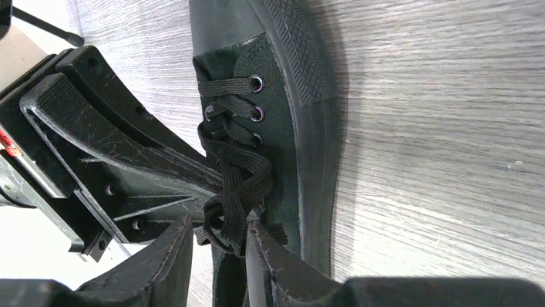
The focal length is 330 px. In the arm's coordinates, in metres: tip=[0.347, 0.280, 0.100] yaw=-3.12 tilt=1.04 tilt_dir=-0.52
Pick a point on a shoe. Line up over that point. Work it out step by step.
Shoe: at (269, 129)
Going straight down, the gripper lands at: (311, 191)
Error right in the picture ≈ -0.024 m
Error up in the picture ≈ 0.032 m
Picture right, in the arm's axes = (cos(yaw), sin(yaw)) = (cos(-3.12), sin(-3.12)) = (-1.000, -0.022)
Picture up, in the arm's axes = (-sin(yaw), cos(yaw)) = (0.022, -1.000)
Move = error right × picture right + error up × picture up = -0.024 × (-1.000, -0.022) + 0.032 × (0.022, -1.000) = (0.025, -0.031) m
New position = tip + move = (0.347, 0.280) + (0.025, -0.031) = (0.372, 0.249) m
Length of the move = √(0.025² + (-0.031)²) = 0.040 m
Lined up before moving (within 0.02 m)? 0.040 ≥ 0.02, so no
